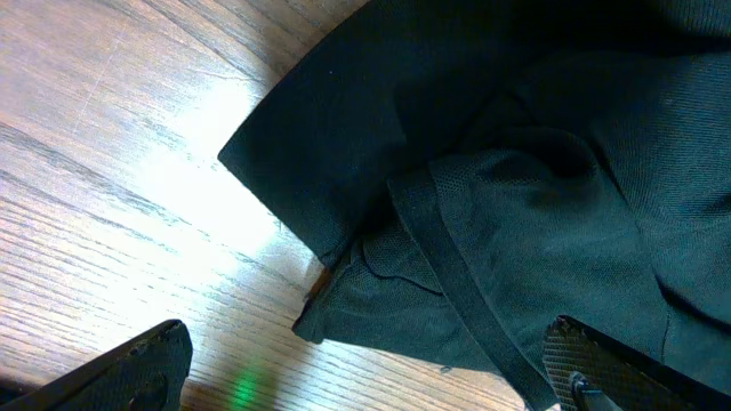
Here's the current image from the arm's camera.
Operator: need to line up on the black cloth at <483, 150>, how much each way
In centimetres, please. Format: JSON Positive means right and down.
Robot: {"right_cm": 5.2, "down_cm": -2.2}
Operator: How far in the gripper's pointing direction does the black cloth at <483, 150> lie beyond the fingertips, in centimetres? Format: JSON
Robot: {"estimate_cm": 8.8}
